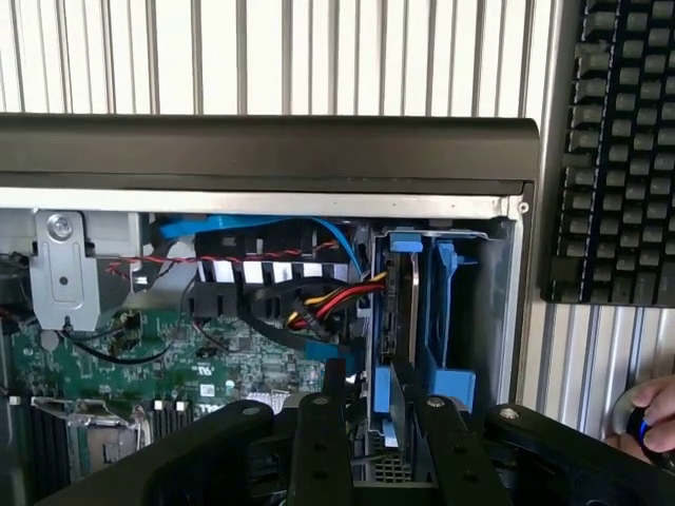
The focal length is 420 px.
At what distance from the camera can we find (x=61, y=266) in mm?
287

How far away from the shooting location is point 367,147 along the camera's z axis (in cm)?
19.6

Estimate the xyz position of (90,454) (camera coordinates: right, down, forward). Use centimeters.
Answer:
(-24.1, 19.3, 40.0)

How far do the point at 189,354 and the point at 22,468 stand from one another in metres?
0.211

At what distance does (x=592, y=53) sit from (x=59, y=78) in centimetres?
45.1

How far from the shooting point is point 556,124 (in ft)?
1.133

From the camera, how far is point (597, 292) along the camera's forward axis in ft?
1.115

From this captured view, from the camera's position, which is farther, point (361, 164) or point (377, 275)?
point (377, 275)

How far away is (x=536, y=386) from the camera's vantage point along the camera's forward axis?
39.3 cm

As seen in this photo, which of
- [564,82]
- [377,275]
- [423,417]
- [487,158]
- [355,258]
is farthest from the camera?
[564,82]

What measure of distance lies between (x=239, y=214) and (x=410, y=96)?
22.8 cm

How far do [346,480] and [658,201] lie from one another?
373 mm

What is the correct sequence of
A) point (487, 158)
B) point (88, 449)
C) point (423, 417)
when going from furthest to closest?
point (88, 449)
point (487, 158)
point (423, 417)

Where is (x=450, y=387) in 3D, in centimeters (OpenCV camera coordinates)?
(6.2, 7.1, 22.7)

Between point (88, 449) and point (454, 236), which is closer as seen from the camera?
point (454, 236)

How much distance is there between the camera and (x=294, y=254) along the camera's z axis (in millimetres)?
273

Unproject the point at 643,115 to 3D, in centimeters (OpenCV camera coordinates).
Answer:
(23.7, -11.0, 31.7)

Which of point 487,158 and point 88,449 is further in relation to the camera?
point 88,449

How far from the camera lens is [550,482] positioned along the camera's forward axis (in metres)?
0.088

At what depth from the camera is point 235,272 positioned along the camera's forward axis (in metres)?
0.287

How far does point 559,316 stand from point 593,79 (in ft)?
0.666

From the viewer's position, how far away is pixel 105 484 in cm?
7.3

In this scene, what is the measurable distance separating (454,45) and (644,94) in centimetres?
15.3
